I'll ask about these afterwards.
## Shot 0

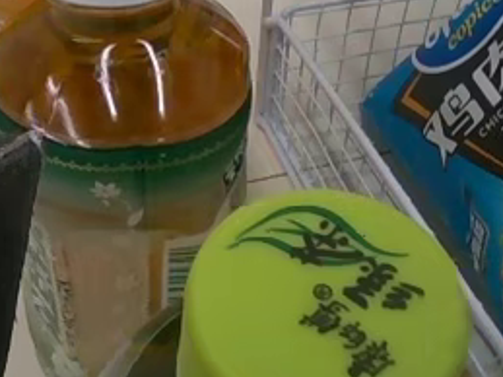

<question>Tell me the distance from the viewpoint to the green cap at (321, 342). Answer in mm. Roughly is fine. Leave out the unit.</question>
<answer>74</answer>
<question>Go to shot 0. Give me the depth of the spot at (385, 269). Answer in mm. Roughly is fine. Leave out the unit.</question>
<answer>80</answer>
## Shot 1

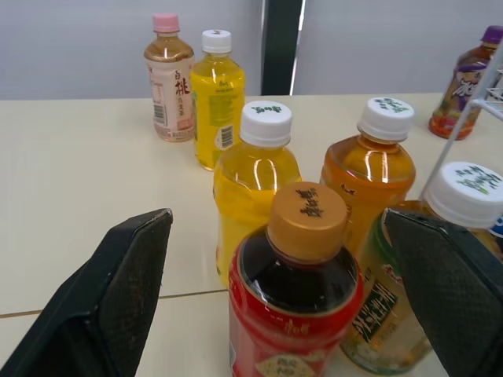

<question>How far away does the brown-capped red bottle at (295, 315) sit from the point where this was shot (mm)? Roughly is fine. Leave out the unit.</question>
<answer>122</answer>
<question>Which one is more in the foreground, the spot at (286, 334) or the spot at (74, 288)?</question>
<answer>spot at (74, 288)</answer>
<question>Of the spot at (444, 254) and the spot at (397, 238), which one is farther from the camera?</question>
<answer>spot at (397, 238)</answer>
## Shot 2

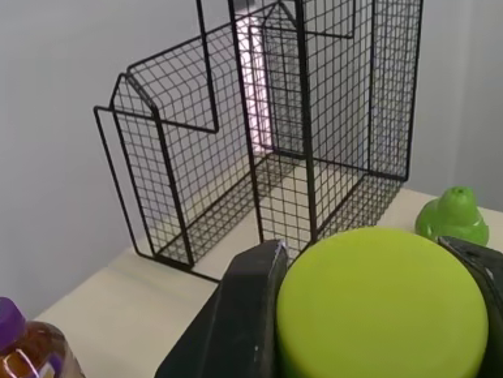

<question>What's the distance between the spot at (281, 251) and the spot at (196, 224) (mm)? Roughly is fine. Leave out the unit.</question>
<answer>556</answer>
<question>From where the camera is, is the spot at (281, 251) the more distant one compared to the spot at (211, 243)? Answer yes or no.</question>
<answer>no</answer>
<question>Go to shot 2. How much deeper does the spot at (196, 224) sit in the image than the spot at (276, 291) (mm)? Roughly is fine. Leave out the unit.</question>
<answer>559</answer>
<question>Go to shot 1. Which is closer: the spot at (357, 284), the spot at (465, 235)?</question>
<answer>spot at (465, 235)</answer>
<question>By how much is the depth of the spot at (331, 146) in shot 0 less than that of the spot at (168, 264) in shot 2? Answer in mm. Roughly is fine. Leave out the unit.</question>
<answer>278</answer>
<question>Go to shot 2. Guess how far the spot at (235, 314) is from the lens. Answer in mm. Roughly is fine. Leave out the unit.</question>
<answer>69</answer>
